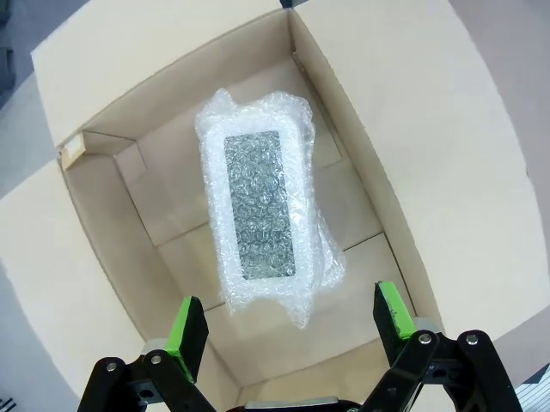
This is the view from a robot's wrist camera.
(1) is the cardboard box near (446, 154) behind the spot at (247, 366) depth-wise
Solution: No.
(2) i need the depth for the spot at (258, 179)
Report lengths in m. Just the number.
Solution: 0.224
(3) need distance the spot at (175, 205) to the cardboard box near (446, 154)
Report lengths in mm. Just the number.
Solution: 283
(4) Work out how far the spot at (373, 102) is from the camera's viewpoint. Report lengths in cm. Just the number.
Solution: 21.2
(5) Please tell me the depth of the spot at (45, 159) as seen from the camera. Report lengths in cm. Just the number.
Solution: 36.0
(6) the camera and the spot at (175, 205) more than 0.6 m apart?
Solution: No.
